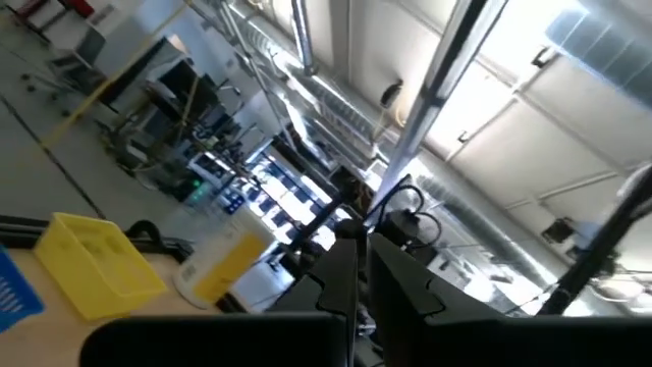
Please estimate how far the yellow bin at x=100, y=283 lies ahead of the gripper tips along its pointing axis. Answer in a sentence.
I'd say 24.4 cm.
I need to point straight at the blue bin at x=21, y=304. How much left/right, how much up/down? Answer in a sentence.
Slide 29.2 cm left and 14.8 cm down.
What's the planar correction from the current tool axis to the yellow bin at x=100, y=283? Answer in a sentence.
It's 29.6 cm left and 19.7 cm down.
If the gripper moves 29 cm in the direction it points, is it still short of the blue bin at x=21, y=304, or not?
No.
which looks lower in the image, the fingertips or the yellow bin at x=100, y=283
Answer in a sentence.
In the image, the yellow bin at x=100, y=283 appears lower than the fingertips.
